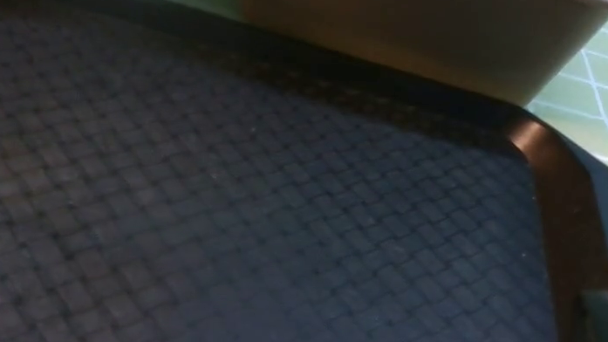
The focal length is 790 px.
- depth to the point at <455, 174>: 35.6 cm
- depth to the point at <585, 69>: 46.8 cm
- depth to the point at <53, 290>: 27.0 cm
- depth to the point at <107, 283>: 27.6 cm
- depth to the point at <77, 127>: 33.2 cm
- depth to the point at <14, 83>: 34.5 cm
